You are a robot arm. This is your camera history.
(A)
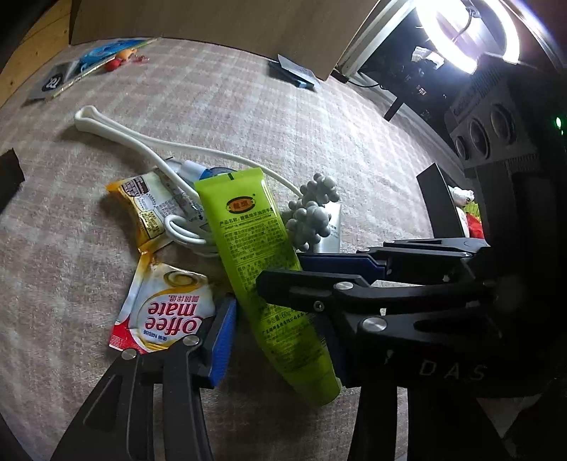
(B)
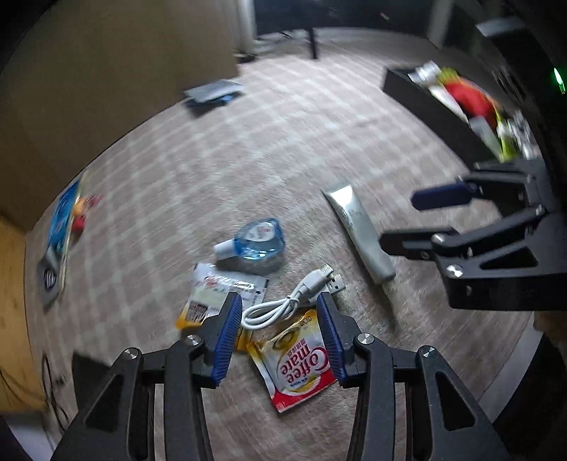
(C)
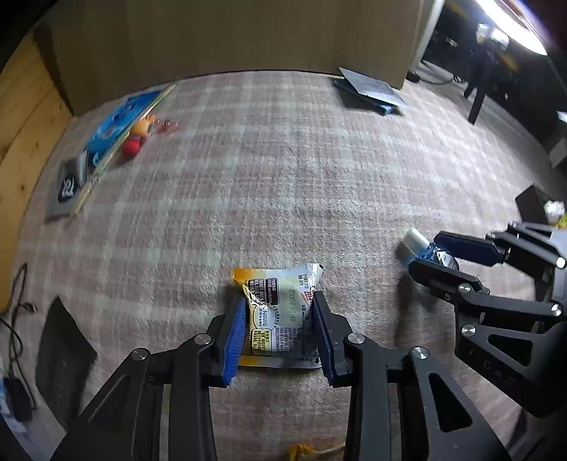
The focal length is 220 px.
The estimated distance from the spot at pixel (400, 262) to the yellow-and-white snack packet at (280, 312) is 69 mm.
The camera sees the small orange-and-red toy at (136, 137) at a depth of 134 mm.
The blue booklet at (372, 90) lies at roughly 140 mm from the camera.
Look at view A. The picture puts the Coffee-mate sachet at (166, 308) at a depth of 100 mm.
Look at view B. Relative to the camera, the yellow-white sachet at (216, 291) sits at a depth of 156 mm.
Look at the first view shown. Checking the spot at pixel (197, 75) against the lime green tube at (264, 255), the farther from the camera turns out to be the spot at pixel (197, 75).
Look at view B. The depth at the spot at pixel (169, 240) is 181 mm.
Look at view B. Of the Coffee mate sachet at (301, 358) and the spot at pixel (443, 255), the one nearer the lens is the spot at pixel (443, 255).
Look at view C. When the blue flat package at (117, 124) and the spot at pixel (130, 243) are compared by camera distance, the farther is the blue flat package at (117, 124).
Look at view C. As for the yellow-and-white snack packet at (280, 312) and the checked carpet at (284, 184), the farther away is the checked carpet.
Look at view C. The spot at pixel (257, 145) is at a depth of 130 mm.
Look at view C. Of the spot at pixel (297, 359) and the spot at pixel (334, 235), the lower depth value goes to the spot at pixel (297, 359).
